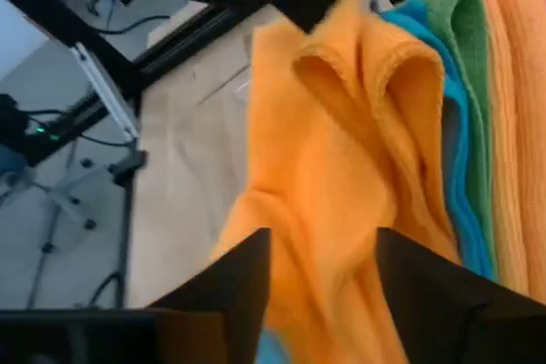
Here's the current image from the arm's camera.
If this photo were rotated 90 degrees clockwise, would the orange towel @ x=544, y=156 end up nearer the top or bottom?
(1) top
(2) bottom

2

For the longest reach from an image edge to the yellow towel @ x=508, y=228, should the arm enter from the left or right edge?
(1) right
(2) left

2

